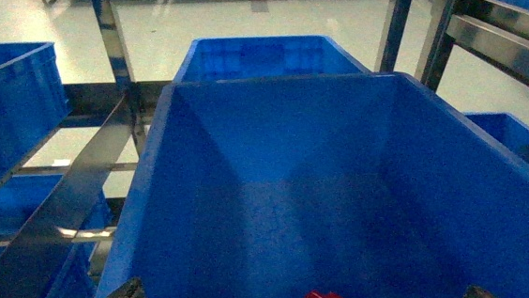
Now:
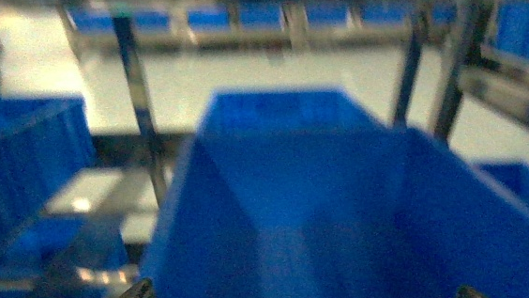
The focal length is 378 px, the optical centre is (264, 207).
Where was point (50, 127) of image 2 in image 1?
[18, 77]
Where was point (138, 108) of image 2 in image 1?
[113, 56]
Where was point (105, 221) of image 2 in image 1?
[84, 176]
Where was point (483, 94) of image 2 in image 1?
[473, 42]
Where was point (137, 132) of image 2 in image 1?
[112, 81]
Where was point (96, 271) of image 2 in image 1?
[78, 229]
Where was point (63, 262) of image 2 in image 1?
[42, 221]
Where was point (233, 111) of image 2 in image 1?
[214, 57]
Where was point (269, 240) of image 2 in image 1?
[254, 193]
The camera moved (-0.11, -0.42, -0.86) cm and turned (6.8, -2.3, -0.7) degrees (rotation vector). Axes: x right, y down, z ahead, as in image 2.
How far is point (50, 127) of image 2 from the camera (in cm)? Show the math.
Same point in image 1: (18, 77)
Lens distortion: small
With the camera's turn undone = (18, 77) rotated by (-6.8, 2.3, 0.7) degrees = (48, 125)
Disparity in x = 48 − 50 = -2 px, too small to triangulate
Depth ≈ 77.5 cm
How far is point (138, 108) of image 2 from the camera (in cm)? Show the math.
Same point in image 1: (113, 56)
Lens distortion: small
With the camera's turn undone = (113, 56) rotated by (-6.8, 2.3, 0.7) degrees = (137, 106)
Disparity in y = 106 − 108 = -2 px, too small to triangulate
Depth ≈ 91.2 cm
